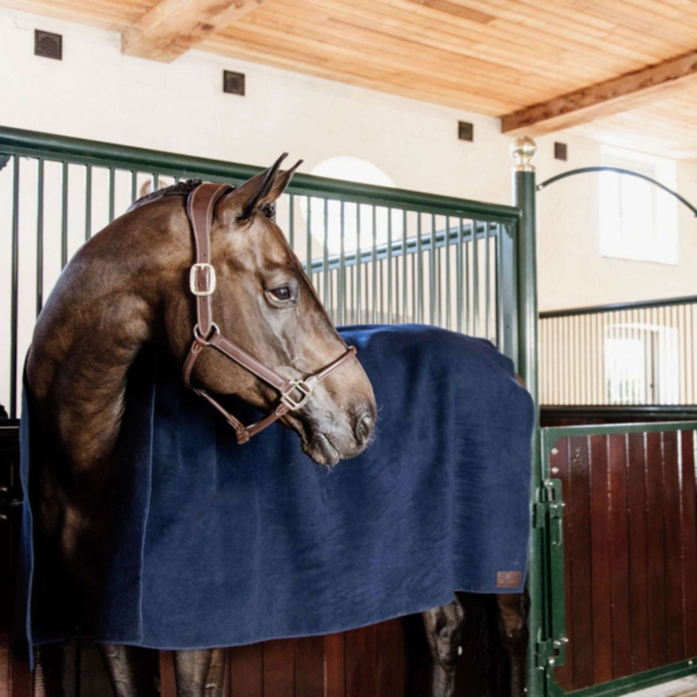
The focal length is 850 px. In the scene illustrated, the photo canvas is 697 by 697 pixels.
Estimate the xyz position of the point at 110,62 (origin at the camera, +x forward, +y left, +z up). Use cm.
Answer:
(534, 150, 181)

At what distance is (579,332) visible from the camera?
5.97 metres

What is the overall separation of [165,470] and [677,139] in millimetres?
8037

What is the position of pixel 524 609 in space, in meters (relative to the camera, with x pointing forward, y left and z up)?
(2.23, -0.46, -0.69)

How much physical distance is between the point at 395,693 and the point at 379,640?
14cm

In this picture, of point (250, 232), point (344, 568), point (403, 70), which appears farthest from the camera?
point (403, 70)

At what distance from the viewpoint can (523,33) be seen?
18.1 feet

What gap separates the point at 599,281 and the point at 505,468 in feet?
21.1

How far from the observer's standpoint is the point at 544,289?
7.58 metres

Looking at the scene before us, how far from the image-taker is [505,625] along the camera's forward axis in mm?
2174

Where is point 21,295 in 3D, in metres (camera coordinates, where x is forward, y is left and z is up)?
(4.78, 1.85, 0.30)

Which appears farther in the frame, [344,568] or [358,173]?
[358,173]

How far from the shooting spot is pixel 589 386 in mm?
7711

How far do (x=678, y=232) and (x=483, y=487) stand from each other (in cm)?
763

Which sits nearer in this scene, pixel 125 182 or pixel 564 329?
pixel 125 182

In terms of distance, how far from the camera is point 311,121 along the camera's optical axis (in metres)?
6.20

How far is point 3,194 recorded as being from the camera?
14.9 ft

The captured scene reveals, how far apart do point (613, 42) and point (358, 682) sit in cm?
494

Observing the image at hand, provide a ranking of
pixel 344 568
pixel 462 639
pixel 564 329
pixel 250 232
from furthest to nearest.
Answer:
1. pixel 564 329
2. pixel 462 639
3. pixel 344 568
4. pixel 250 232

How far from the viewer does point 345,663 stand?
2.05m

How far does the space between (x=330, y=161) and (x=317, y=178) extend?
4309 mm

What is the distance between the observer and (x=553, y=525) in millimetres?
2352
